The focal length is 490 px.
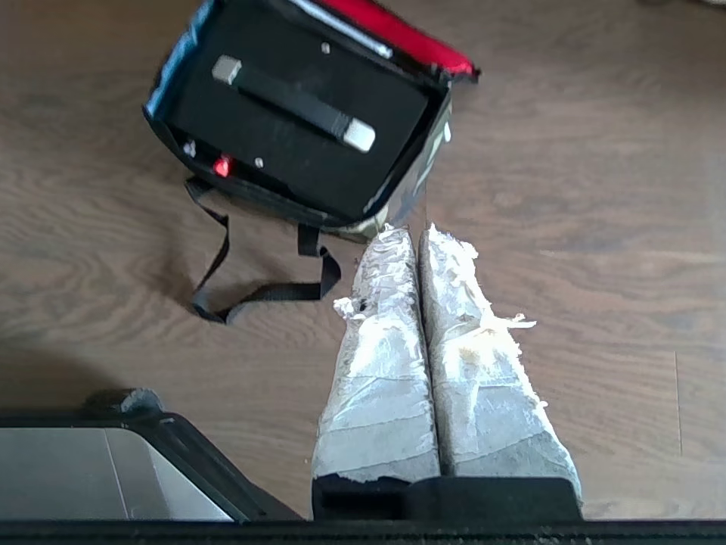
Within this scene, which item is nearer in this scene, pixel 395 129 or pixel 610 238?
pixel 395 129

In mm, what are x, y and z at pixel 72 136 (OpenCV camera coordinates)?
(-420, -196, 712)

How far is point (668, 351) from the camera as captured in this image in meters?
0.610

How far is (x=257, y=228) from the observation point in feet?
2.210

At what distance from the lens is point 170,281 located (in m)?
0.674

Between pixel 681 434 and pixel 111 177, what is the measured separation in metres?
0.835

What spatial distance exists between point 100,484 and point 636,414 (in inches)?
23.42

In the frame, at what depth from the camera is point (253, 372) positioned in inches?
25.61

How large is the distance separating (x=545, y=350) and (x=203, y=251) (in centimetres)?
47.5

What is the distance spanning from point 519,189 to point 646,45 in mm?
273

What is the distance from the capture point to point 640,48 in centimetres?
66.1

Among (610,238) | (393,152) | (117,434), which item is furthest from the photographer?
(610,238)

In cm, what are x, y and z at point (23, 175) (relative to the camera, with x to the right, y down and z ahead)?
(-49.0, -13.9, 71.1)

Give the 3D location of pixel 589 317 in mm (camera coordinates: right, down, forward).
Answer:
(293, 59, 622)

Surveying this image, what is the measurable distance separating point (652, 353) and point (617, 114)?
1.051 feet

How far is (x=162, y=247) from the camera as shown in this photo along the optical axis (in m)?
0.680

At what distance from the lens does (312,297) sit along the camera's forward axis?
25.31 inches

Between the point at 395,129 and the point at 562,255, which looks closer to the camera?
the point at 395,129

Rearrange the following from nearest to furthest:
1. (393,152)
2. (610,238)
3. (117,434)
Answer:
(117,434) → (393,152) → (610,238)

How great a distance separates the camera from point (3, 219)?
2.312ft

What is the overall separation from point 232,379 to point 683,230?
2.051 ft

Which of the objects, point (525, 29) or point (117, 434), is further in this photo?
point (525, 29)

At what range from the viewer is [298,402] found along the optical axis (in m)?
0.641
